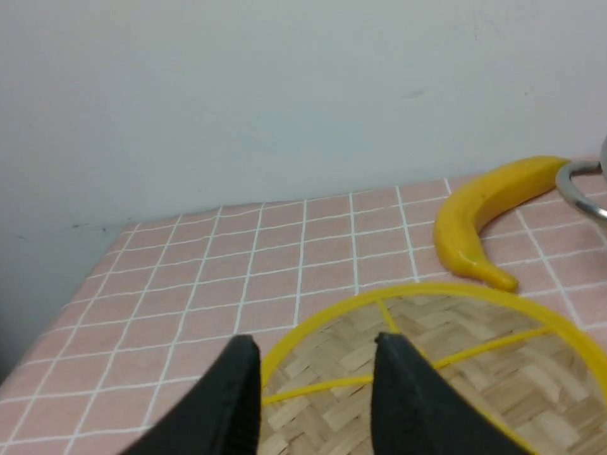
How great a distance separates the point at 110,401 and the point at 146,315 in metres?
0.094

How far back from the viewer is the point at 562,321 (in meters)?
0.349

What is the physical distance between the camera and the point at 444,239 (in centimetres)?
44.2

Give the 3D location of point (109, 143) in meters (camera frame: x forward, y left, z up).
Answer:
(0.586, 0.198, 0.086)

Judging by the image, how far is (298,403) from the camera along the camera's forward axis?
32.7cm

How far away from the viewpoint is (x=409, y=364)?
0.099m

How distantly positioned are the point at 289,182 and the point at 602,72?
1.012 feet

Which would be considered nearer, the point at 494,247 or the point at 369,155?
the point at 494,247

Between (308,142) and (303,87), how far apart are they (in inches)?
2.24

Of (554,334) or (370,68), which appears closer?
(554,334)

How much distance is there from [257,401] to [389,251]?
0.381 m

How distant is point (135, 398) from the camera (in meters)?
0.387

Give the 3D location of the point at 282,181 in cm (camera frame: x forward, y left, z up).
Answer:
(59.9, 2.2, 4.9)

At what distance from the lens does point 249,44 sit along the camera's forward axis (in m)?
0.523

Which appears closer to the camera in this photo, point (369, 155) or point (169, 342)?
point (169, 342)

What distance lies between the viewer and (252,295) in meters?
0.466

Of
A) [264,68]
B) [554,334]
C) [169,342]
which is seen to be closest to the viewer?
[554,334]

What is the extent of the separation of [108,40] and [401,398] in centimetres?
51.9

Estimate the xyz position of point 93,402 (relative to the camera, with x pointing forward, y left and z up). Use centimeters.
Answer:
(39.0, 14.3, -12.0)

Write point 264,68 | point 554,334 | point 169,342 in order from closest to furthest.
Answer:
point 554,334 → point 169,342 → point 264,68

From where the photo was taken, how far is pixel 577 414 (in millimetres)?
289

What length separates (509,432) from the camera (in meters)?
0.281

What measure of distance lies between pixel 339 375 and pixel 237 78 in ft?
1.045
